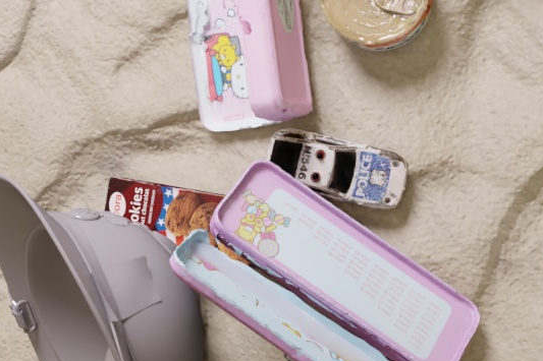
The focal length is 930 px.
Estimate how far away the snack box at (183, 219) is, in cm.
74.7
